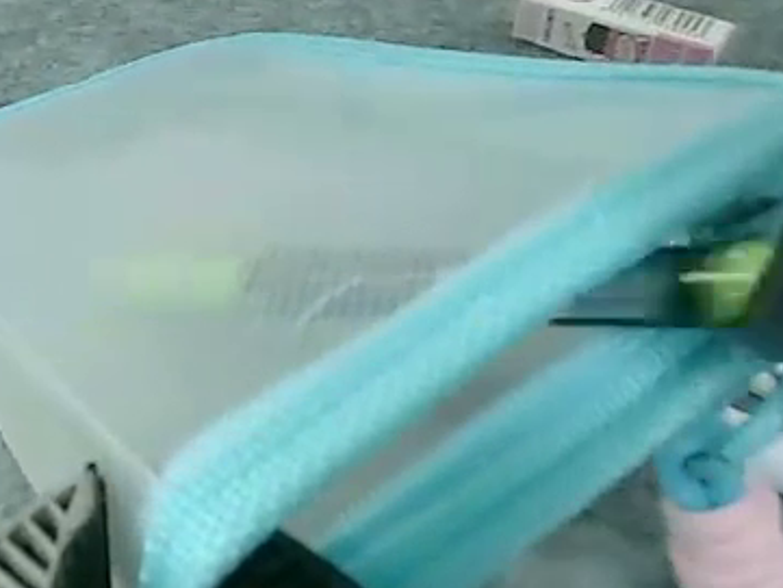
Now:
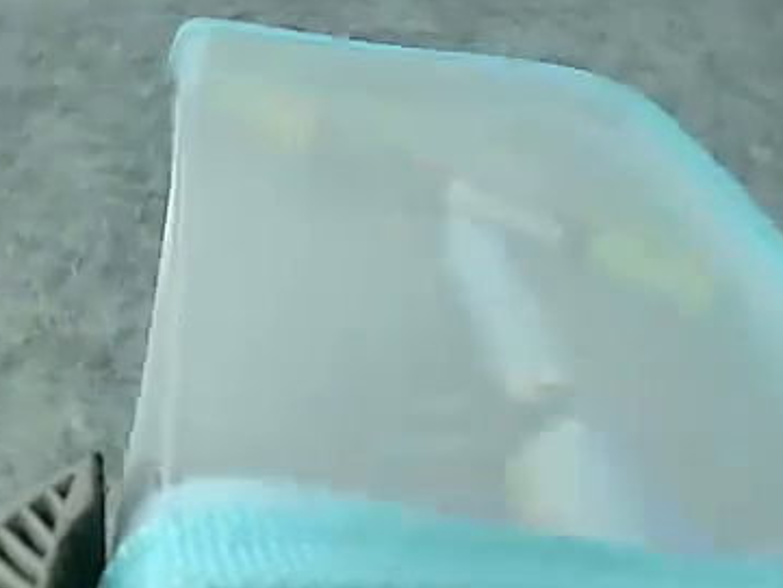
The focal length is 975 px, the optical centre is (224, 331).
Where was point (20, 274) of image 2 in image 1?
out of view
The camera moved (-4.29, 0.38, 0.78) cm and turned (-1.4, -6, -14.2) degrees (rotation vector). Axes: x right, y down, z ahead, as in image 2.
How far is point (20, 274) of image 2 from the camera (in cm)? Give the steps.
In image 1: out of view, so can't triangulate
Estimated depth ≈ 25.9 cm
